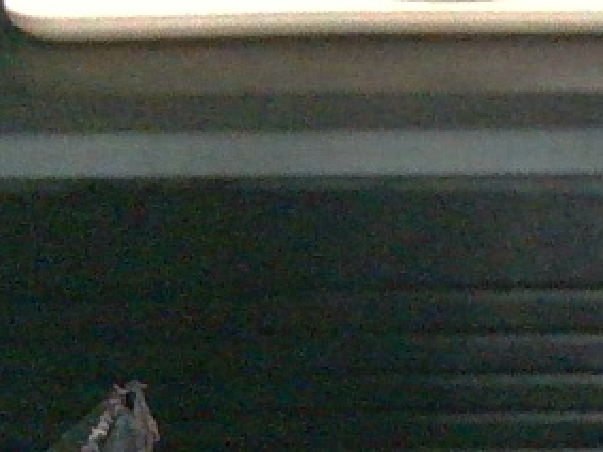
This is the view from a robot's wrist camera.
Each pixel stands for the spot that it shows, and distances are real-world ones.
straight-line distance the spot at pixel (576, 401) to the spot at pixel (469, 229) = 98 mm
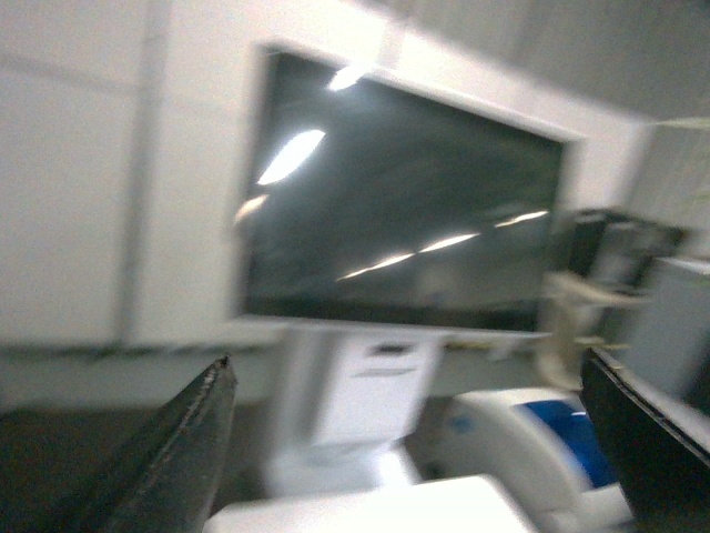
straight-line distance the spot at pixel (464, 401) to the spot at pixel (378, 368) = 205 mm
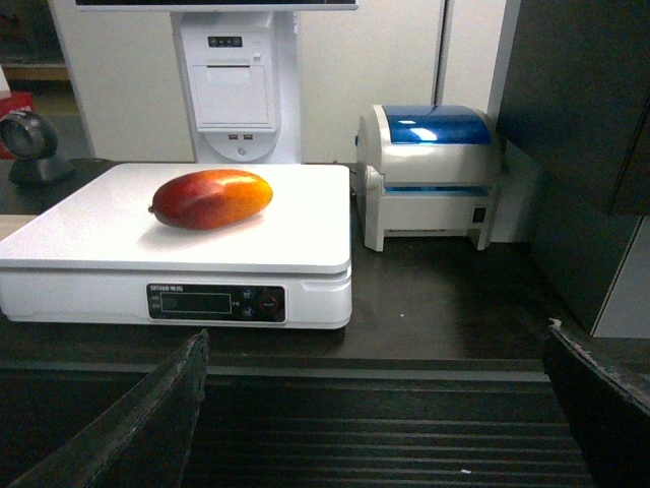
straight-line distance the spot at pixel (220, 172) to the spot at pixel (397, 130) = 230 mm
